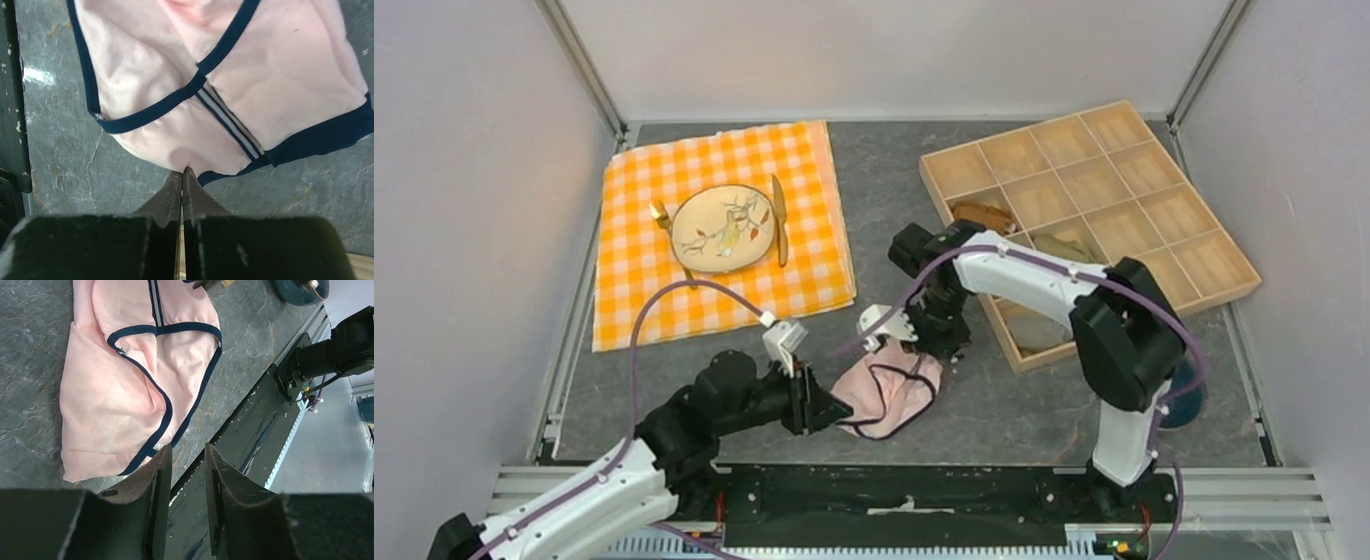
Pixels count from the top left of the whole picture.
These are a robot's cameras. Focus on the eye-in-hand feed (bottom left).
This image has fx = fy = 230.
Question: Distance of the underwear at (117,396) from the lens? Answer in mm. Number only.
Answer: 199

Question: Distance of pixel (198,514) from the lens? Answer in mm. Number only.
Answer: 251

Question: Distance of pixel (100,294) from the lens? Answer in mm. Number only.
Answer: 189

